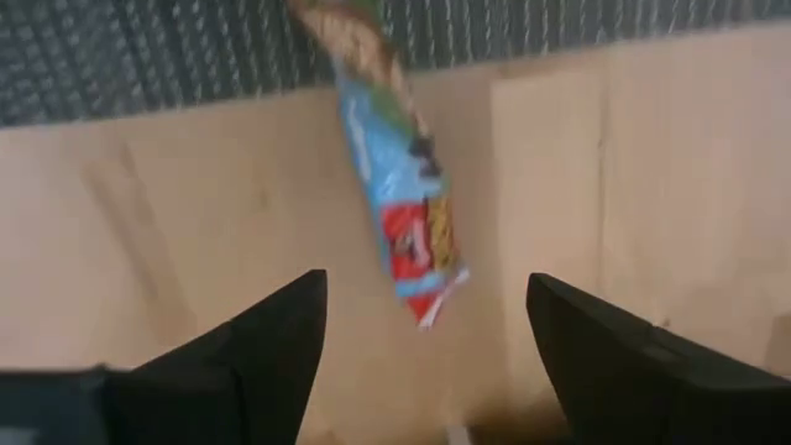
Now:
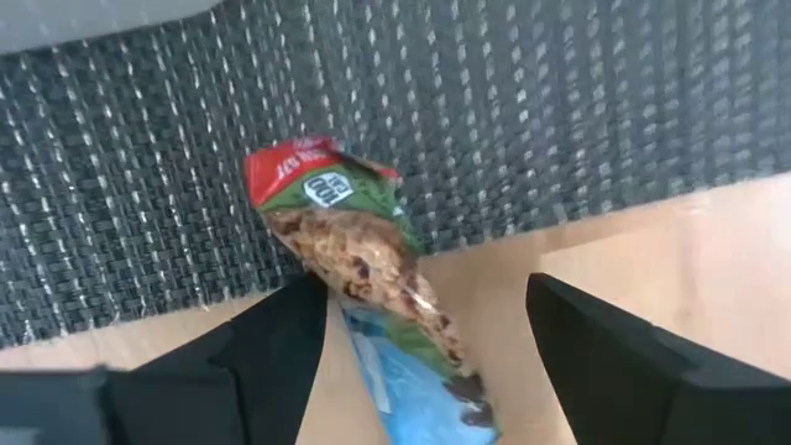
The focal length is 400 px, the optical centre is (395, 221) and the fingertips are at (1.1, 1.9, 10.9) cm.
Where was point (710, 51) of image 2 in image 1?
out of view
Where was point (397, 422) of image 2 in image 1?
[375, 185]
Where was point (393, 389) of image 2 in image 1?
[374, 158]
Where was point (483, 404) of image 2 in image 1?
[434, 161]
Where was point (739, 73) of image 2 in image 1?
out of view
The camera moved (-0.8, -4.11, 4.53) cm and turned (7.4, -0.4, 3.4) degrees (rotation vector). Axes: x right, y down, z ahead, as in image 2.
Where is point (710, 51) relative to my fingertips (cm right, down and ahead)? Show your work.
In image 1: out of view, so can't triangulate
Depth by eye: about 10.8 cm
Right of the camera = (x - centre x) * depth / focal length = (710 - 395) * 10.8 / 400 = 8.5 cm
Down from the camera = (y - centre y) * depth / focal length = (51 - 221) * 10.8 / 400 = -4.6 cm
From the fingertips = (right, down, depth) - fingertips = (8.5, -4.6, 10.8) - (1.1, 1.9, 10.9) = (7.4, -6.5, -0.1) cm
Would the fingertips close on that exact spot? no
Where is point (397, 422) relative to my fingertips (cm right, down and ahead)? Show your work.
In image 1: (375, 185)
Lens distortion: small
With the camera's turn undone = (375, 185) rotated by (-7.4, 0.4, -3.4) degrees = (377, 238)
Disparity in y = 238 - 422 = -184 px
Pixels from centre = 238 - 221 = 17 px
Depth = (focal length * move down - pixels from centre * move ahead) / disparity = (400 * (-4.11) - 17 * 4.53) / (-184) = (-1644 - 77.01) / (-184) = -1721.01 / (-184) = 9.4 cm
Right of the camera = (x - centre x) * depth / focal length = (397 - 395) * 9.4 / 400 = 0.0 cm
Down from the camera = (y - centre y) * depth / focal length = (422 - 221) * 9.4 / 400 = 4.7 cm
From the fingertips = (right, down, depth) - fingertips = (0.0, 4.7, 9.4) - (1.1, 1.9, 10.9) = (-1.1, 2.8, -1.5) cm
Would the fingertips close on that exact spot? no
